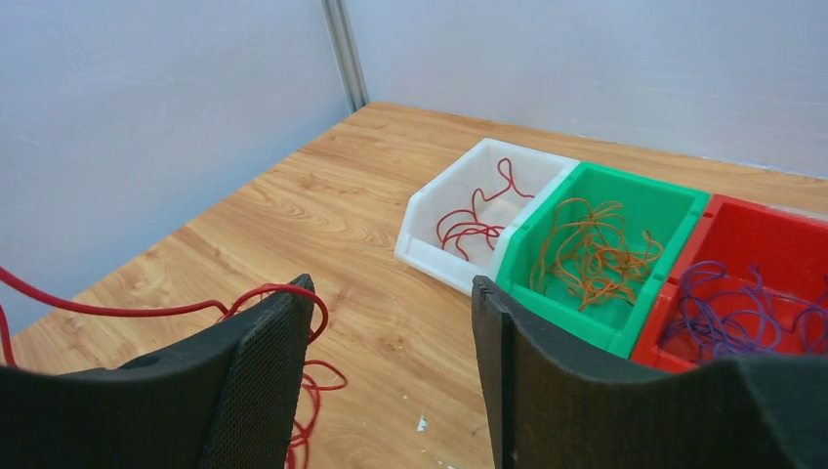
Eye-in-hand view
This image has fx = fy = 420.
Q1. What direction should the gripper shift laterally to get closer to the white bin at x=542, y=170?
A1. right

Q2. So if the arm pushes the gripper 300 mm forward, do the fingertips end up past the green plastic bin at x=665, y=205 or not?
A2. Yes

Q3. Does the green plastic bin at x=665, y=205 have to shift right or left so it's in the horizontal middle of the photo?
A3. left

